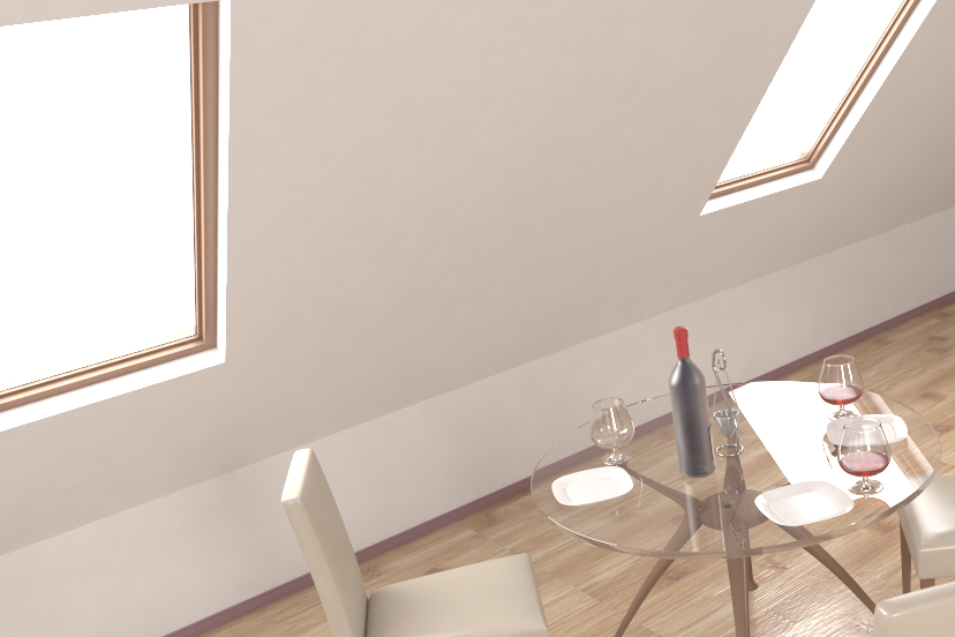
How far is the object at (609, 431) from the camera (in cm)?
310.8
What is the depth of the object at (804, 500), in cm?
264.1
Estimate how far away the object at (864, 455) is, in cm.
267.3
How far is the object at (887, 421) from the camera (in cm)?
300.5
